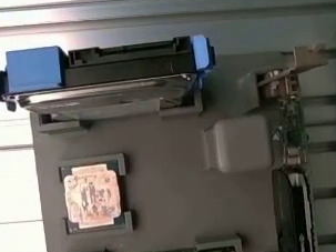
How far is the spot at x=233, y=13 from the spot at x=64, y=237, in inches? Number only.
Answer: 9.3
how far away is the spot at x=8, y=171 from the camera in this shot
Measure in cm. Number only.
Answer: 37.0
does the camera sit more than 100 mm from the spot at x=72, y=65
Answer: yep
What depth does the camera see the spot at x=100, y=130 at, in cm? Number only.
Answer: 36.4
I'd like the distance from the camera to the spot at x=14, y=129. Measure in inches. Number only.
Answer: 14.6
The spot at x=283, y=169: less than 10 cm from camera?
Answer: nope
